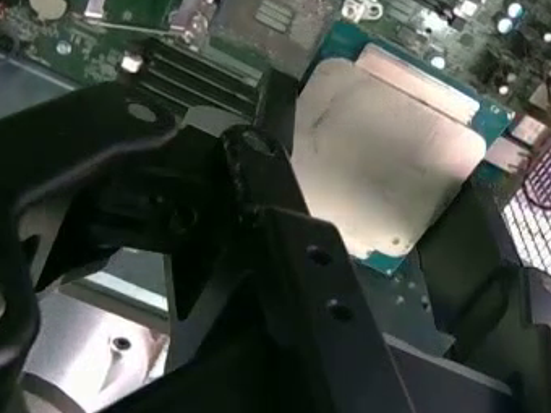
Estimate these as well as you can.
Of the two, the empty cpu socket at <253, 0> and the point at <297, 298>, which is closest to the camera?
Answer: The point at <297, 298>.
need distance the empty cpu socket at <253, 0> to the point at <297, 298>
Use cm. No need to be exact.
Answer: Approx. 30cm.
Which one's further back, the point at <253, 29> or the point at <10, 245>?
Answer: The point at <253, 29>.
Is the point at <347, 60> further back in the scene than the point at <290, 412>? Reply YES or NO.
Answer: YES.
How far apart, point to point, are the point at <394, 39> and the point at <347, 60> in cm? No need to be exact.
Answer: Approx. 23cm.
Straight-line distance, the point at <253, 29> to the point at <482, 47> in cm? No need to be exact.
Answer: Approx. 13cm.
